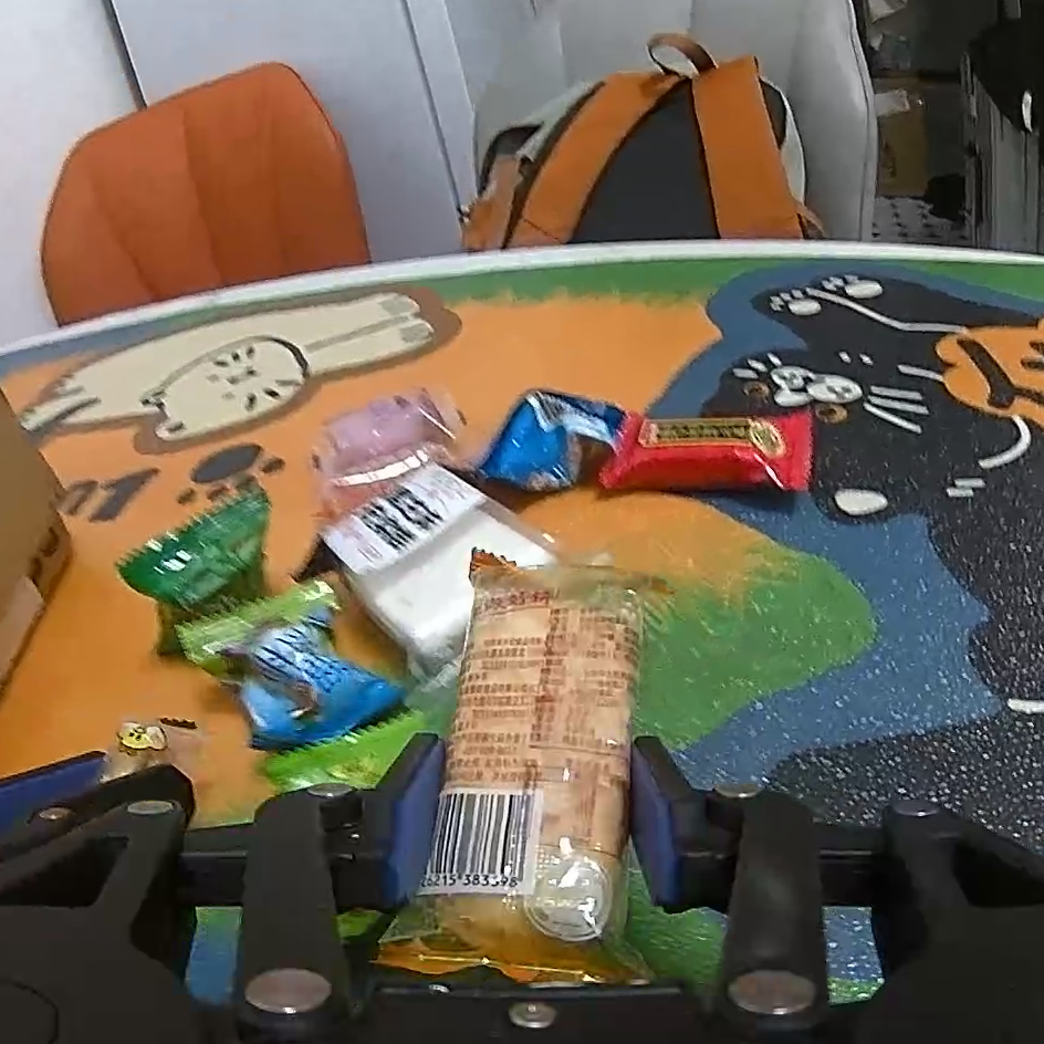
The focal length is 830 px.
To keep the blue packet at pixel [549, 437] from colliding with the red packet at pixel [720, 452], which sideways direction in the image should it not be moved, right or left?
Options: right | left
right
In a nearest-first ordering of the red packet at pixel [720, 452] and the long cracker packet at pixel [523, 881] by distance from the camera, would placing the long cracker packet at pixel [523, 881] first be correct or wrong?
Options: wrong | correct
correct
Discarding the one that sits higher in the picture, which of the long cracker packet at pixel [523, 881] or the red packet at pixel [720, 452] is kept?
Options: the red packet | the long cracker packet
the long cracker packet
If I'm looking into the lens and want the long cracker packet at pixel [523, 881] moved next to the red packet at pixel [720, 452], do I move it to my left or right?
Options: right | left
left
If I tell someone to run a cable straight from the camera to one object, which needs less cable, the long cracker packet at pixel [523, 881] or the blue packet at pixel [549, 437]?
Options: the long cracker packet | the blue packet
the long cracker packet
